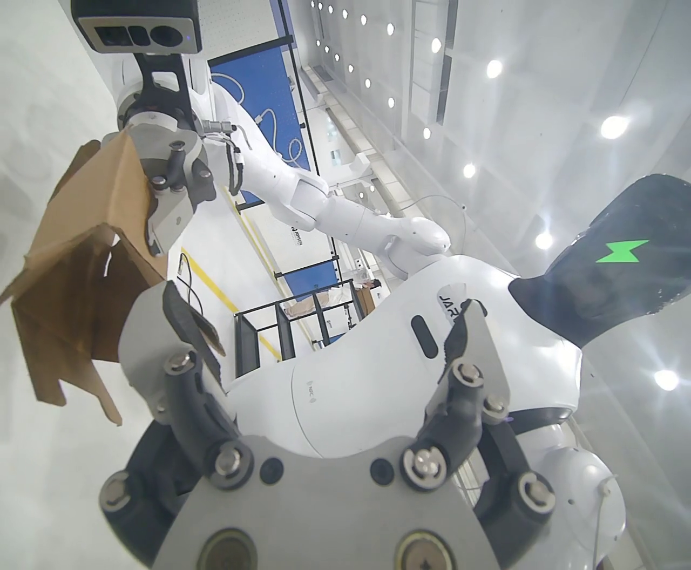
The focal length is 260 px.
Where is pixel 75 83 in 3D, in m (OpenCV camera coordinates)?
(-0.378, -0.307, 0.339)

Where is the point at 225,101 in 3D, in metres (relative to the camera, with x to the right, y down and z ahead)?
(-0.127, -0.228, 0.302)

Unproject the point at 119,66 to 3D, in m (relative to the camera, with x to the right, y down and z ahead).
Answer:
(-0.213, -0.226, 0.235)

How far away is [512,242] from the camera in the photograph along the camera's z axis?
3.792 metres

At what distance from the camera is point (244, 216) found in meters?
3.541

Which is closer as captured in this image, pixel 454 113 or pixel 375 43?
pixel 454 113

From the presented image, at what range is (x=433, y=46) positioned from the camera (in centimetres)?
359.0

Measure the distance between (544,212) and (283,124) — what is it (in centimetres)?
340.4

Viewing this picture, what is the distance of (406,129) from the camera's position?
493.0 cm

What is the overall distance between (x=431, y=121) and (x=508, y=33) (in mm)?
1710

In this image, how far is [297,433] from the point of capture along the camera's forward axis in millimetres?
453

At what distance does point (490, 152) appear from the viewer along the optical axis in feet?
11.682

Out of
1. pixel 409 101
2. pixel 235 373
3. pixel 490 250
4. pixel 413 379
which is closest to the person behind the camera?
pixel 413 379

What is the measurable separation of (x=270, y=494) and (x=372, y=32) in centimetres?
666.8

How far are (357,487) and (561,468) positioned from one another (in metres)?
0.411

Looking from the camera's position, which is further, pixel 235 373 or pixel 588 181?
pixel 588 181

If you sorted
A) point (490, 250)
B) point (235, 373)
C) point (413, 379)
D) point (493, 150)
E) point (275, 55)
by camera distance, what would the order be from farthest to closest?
point (490, 250) > point (493, 150) > point (275, 55) > point (235, 373) > point (413, 379)

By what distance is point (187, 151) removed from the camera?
0.189 meters

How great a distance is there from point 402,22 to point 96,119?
5.549 m

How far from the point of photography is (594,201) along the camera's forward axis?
2625 mm

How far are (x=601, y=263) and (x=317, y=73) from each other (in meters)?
7.754

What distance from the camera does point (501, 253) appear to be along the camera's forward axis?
13.254 feet

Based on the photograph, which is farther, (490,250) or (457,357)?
(490,250)
